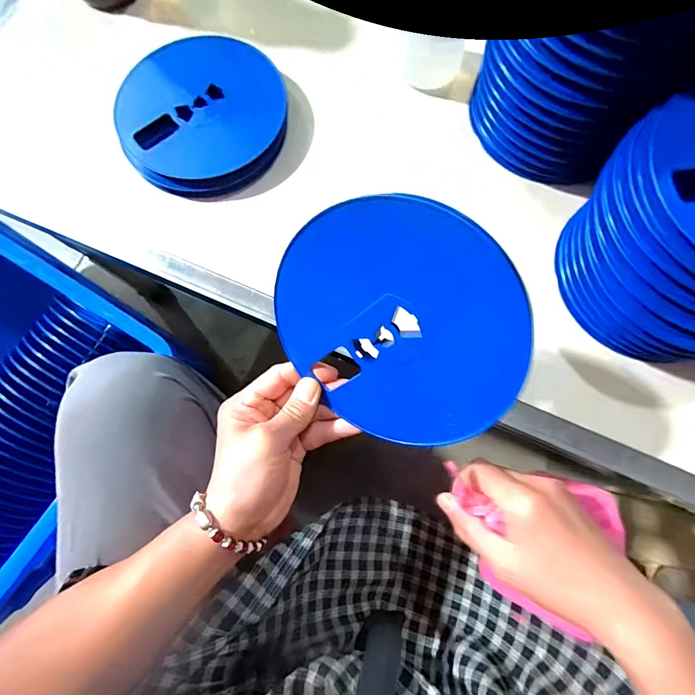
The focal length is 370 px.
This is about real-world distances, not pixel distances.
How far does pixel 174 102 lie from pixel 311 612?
55.0cm

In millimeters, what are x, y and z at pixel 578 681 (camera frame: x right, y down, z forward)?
(203, 293, 324)

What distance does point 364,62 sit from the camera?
420 mm

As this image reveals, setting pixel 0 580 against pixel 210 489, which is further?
pixel 0 580

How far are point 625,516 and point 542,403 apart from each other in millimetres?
565

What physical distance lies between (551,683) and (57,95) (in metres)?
0.922

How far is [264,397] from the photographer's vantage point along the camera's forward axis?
29.2 centimetres

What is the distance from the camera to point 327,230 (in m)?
0.226

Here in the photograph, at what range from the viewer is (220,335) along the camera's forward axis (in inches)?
35.46

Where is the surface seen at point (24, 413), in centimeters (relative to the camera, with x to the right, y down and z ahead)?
(-42.0, 8.6, 47.9)

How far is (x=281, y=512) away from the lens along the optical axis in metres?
0.285

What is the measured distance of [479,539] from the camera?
0.277 metres

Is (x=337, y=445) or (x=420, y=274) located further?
(x=337, y=445)

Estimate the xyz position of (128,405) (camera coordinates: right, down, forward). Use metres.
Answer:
(-0.180, 0.047, 0.303)

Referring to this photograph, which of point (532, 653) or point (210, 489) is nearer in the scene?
point (210, 489)

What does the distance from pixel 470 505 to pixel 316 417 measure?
0.137m

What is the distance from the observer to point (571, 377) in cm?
33.7

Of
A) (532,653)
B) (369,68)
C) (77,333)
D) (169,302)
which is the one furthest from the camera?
(169,302)

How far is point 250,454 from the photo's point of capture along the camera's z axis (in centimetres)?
26.0

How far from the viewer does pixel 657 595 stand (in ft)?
0.771

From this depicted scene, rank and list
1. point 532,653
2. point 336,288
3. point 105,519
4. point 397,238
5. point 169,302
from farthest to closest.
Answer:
point 169,302 → point 532,653 → point 105,519 → point 336,288 → point 397,238

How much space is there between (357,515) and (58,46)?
2.364 feet

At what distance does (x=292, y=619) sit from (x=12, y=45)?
753 millimetres
